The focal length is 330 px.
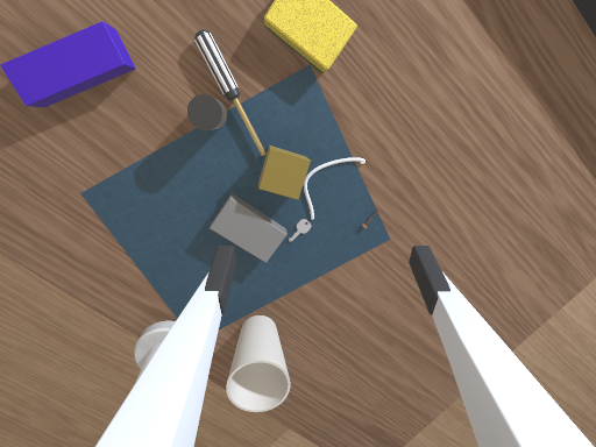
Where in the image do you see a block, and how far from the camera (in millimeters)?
[248,228], 427 millimeters

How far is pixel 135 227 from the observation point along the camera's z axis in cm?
43.8

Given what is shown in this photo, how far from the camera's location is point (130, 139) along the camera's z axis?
40.7 cm

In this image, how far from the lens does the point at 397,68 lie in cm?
41.6

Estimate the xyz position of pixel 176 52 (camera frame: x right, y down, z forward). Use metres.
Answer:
(-0.142, -0.199, 0.385)

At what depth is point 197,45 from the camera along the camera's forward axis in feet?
1.263

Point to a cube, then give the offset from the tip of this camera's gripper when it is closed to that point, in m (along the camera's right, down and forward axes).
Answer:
[283, 172], offset (-0.028, -0.073, 0.241)

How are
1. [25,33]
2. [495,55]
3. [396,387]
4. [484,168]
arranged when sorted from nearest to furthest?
[25,33] → [495,55] → [484,168] → [396,387]

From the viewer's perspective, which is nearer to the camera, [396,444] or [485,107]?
[485,107]

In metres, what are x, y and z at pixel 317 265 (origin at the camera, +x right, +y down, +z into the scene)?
(0.028, 0.062, 0.483)

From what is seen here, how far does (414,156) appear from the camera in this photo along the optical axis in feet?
1.482

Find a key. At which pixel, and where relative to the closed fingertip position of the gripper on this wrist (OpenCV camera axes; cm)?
(300, 228), offset (-0.7, -0.6, 31.3)

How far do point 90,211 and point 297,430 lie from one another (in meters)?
0.482

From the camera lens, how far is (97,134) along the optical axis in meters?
0.401

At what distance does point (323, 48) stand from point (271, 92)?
79mm

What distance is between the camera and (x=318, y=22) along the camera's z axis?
36.4cm

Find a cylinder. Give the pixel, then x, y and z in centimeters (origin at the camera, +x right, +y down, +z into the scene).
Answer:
(206,112), at (-9.8, -12.0, 35.5)

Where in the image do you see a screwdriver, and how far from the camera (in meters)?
(224, 77), 0.380 meters

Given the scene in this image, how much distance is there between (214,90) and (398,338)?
18.06 inches

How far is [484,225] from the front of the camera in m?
0.494

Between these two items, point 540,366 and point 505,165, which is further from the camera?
point 540,366

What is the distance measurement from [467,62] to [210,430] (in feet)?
5.387

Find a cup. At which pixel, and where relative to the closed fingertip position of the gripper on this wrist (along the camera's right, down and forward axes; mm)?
(259, 378), offset (-64, 198, 303)
